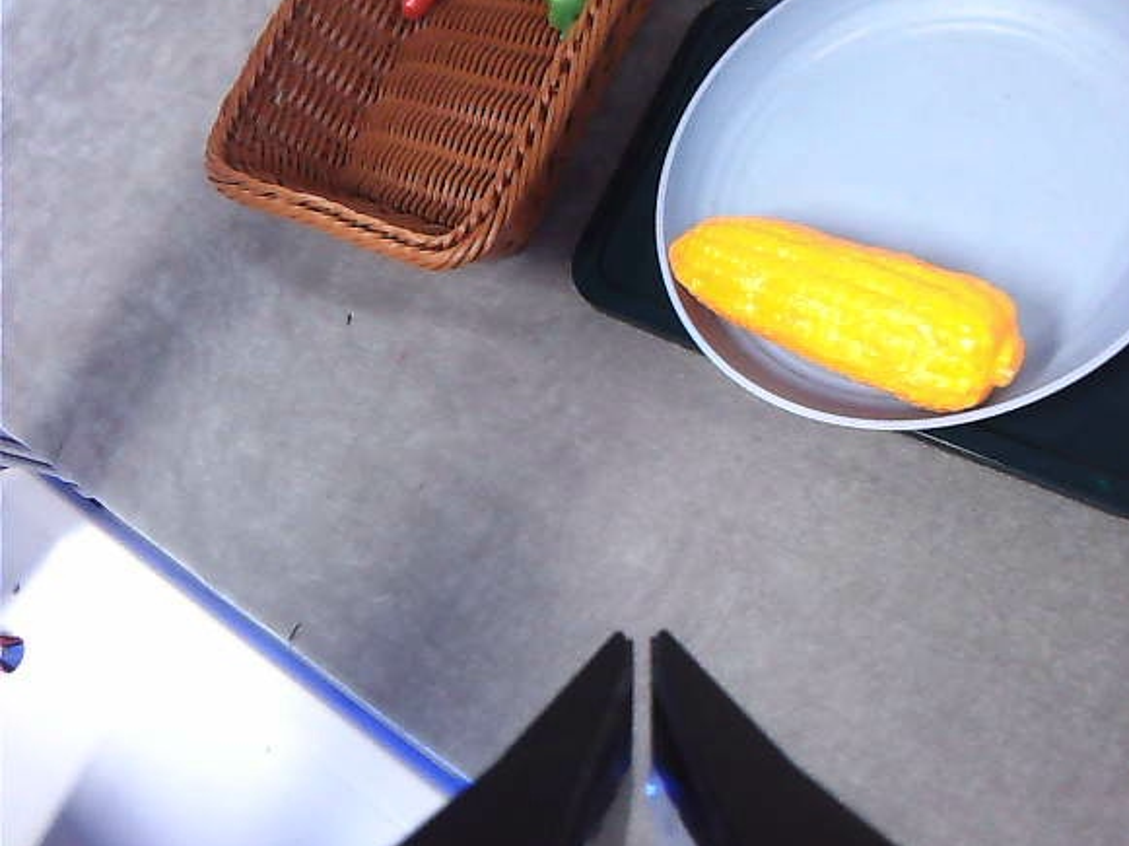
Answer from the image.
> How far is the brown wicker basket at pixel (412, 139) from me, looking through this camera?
453mm.
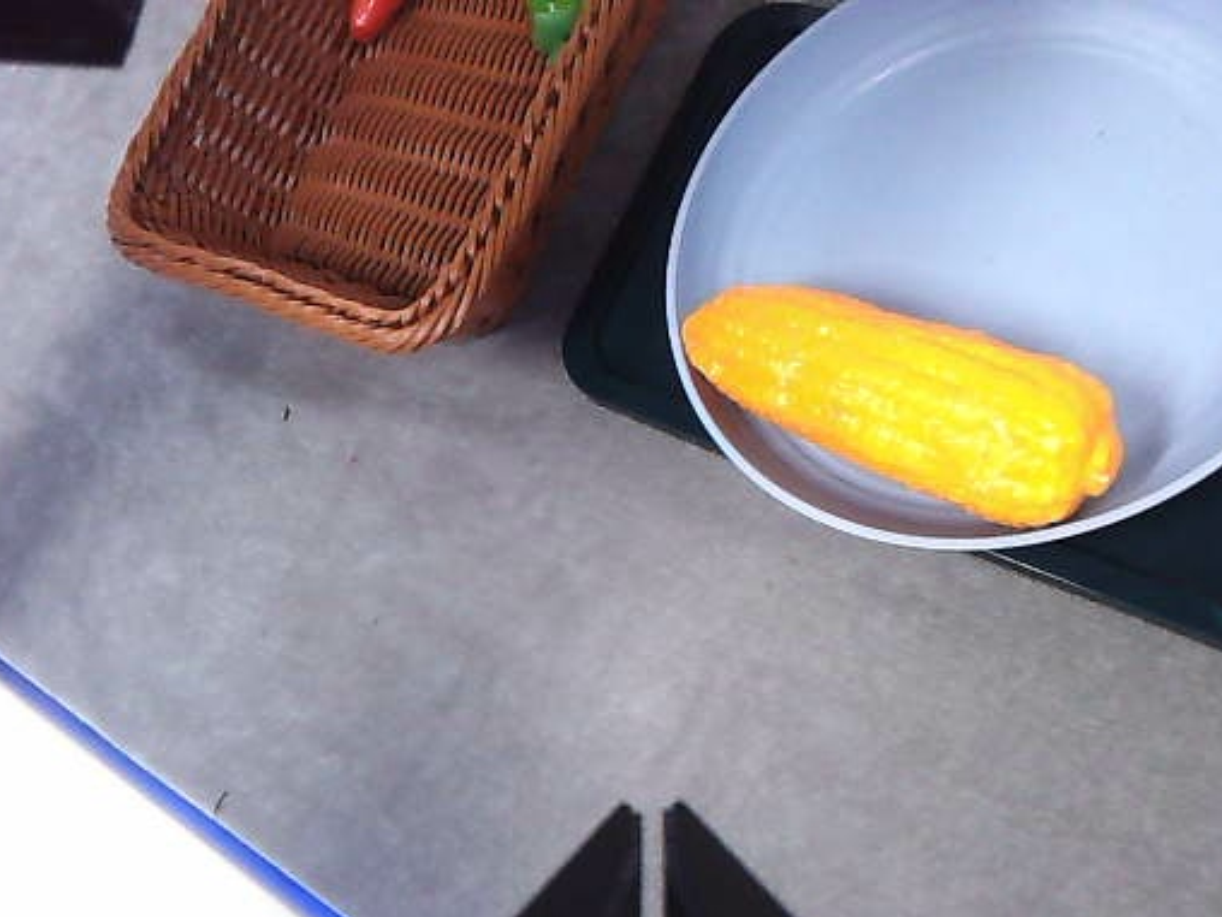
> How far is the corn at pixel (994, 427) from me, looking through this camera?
279mm.
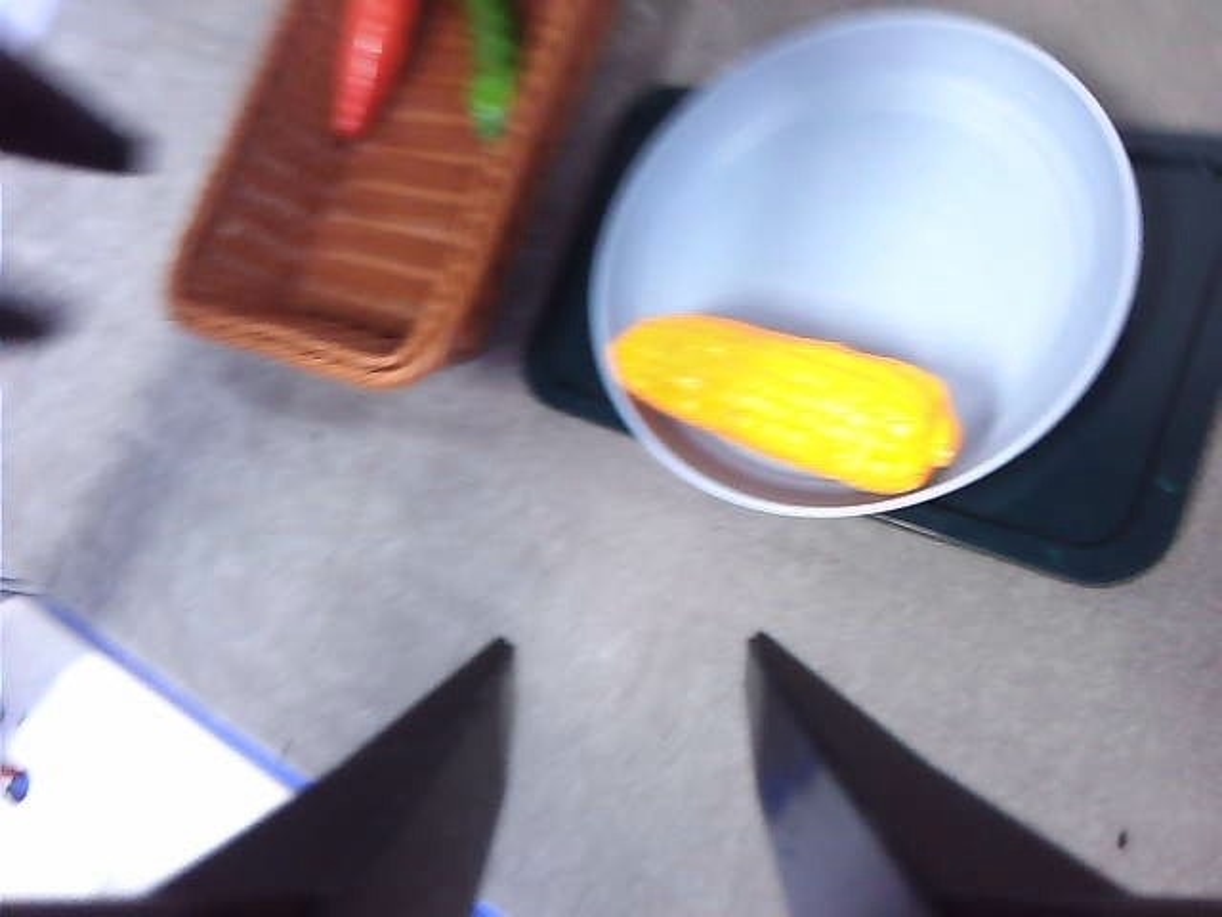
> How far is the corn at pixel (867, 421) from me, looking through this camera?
277mm.
